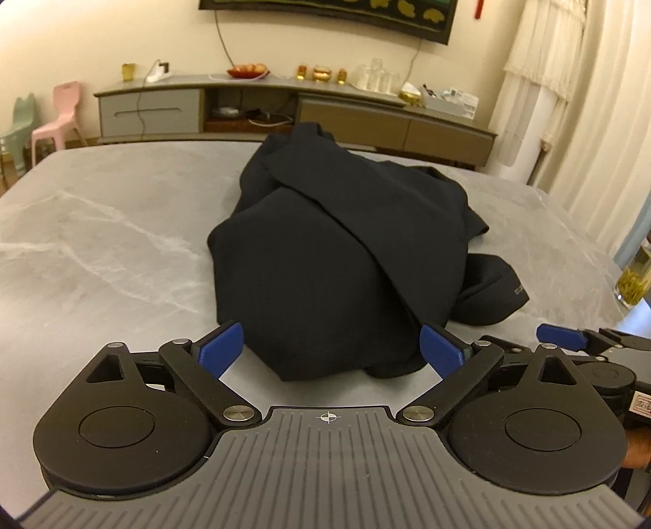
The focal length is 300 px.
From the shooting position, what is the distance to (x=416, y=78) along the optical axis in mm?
1633

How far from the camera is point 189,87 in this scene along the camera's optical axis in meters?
1.215

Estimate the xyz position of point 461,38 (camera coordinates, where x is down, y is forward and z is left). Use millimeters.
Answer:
(-1392, 1451, -828)

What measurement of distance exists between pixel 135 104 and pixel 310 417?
173.0 centimetres

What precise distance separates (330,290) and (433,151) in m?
1.611

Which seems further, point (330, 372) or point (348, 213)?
point (348, 213)

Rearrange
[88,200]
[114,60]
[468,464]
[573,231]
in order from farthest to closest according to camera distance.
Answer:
[114,60]
[573,231]
[88,200]
[468,464]

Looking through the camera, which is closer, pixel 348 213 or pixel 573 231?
pixel 348 213

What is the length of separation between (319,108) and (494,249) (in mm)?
1252

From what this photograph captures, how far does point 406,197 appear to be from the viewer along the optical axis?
0.296 meters

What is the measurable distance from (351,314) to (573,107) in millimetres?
2136

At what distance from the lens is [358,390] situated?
20.4 cm

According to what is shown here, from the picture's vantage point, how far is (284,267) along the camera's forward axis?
0.222 metres

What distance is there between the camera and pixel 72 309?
0.203 metres

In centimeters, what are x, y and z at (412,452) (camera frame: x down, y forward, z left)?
(3.9, 5.1, -1.6)

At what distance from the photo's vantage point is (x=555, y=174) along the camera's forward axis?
5.219 ft

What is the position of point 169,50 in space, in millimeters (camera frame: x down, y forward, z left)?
(-1219, 1305, 953)

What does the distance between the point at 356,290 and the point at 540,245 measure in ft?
1.372

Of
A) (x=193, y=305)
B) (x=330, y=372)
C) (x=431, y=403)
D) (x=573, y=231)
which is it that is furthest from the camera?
(x=573, y=231)

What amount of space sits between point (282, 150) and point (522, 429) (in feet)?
1.173

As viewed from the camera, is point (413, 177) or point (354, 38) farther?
point (354, 38)

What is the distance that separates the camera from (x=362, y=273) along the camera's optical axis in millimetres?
214

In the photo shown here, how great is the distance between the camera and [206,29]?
4.183 ft
